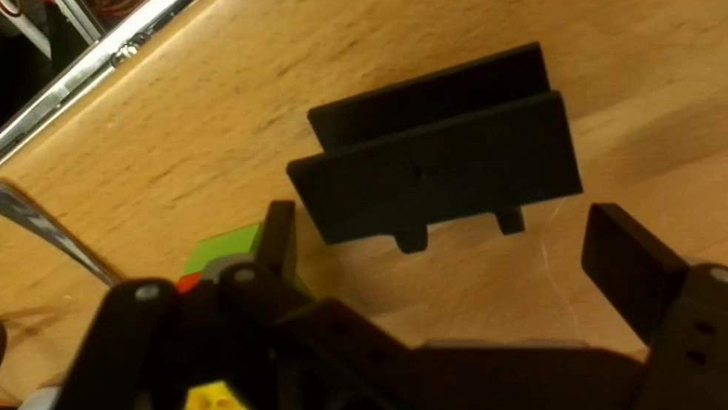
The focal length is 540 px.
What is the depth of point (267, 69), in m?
0.177
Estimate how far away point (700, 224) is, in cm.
18.7
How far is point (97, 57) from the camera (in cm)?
49.1
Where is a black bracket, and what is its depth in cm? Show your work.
Position in the image: (447, 147)
Opposite edges: (304, 203), (568, 124)
Apparent size = sqrt((568 - 304)^2 + (203 - 124)^2) = 276 px
Actual size ≈ 7.8 cm
Distance from the camera = focal length * actual size / apparent size = 540 * 7.8 / 276 = 15.3 cm
